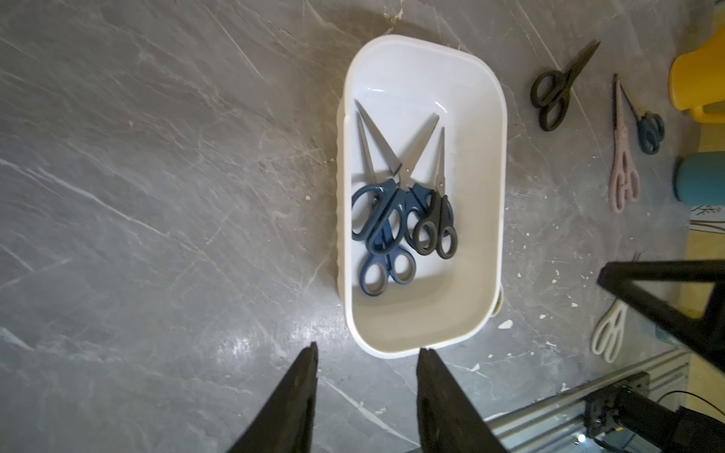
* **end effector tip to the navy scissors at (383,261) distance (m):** 0.17
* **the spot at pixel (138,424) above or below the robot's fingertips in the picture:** below
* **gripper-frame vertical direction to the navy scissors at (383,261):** down
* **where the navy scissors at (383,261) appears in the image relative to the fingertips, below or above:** above
